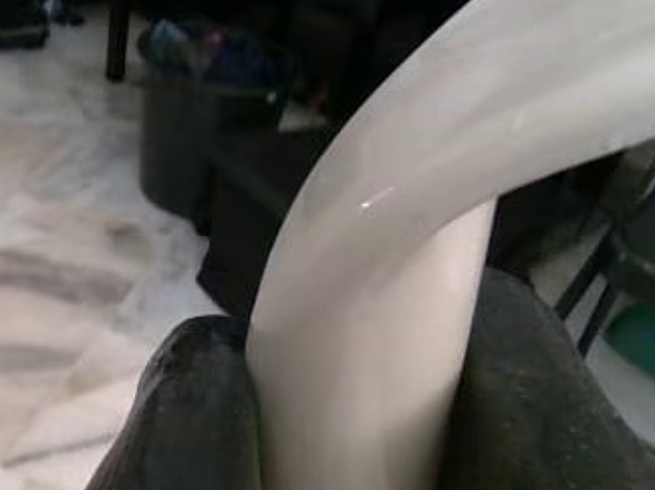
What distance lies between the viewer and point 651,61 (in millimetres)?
94

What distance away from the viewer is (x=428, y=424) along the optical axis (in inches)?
3.01

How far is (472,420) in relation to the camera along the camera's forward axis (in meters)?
0.07

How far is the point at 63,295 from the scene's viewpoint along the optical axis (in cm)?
120.2

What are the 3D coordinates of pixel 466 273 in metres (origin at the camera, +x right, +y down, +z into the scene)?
(0.012, 0.003, 0.076)

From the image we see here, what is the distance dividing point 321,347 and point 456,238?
0.050 ft

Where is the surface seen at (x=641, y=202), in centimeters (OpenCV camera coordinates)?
(37.3, -4.7, 104.3)

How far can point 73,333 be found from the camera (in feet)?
3.74

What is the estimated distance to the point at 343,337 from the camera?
71mm

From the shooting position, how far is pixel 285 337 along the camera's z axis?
7.4 cm

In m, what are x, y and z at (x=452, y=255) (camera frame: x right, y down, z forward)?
(0.011, 0.001, 0.074)

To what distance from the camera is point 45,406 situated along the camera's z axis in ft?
3.33

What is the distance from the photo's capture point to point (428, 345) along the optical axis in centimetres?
7.3
